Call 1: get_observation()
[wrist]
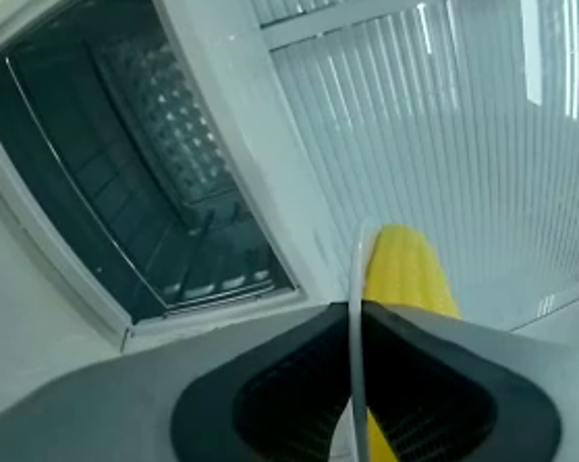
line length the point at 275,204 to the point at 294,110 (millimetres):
284
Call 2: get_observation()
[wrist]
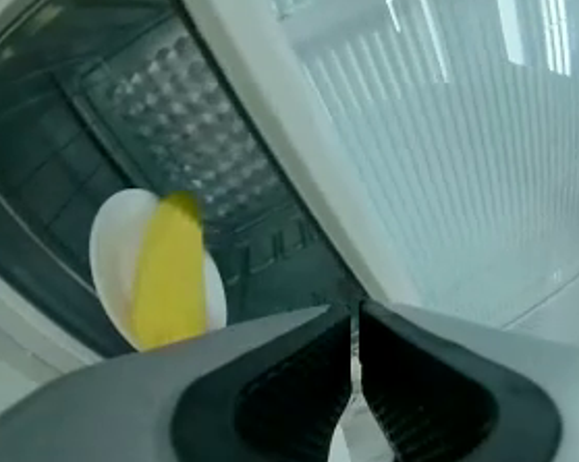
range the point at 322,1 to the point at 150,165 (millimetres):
294
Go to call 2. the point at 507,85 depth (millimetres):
398
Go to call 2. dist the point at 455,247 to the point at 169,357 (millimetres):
667
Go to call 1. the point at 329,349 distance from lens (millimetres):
79
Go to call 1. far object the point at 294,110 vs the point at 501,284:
point at 501,284
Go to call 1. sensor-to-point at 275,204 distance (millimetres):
246
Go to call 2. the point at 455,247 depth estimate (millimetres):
618
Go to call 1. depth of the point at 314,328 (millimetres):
76
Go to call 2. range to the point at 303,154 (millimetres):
132
